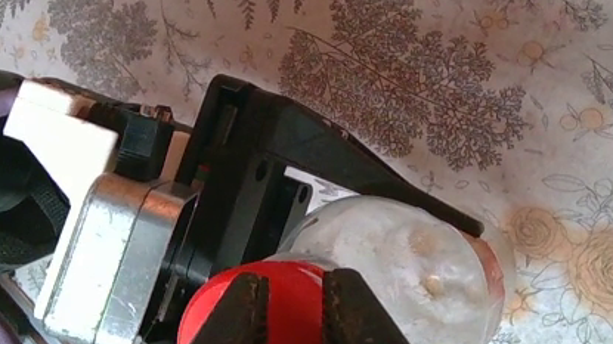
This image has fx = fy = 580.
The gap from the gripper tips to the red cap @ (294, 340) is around 13 mm.
